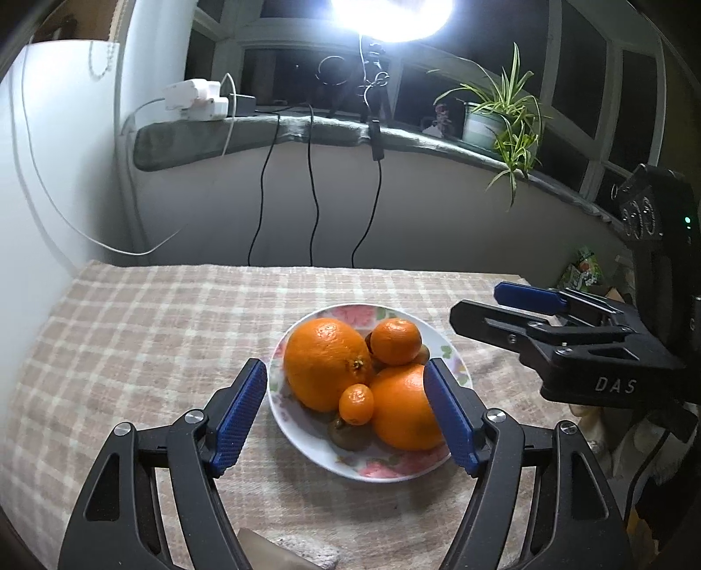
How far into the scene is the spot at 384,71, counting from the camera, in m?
From the lens, the spot at 384,71 is about 0.393 m away.

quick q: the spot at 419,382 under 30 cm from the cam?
yes

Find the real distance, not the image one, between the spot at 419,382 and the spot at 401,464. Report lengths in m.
Taking depth into account, the spot at 419,382 and the spot at 401,464 are 0.064 m apart.

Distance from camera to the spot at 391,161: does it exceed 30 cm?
yes

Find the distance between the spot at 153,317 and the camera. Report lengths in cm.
The spot at 153,317 has a depth from the camera of 25.5 cm.

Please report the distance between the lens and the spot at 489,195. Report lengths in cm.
Measured from the camera, the spot at 489,195 is 47.8 cm away.

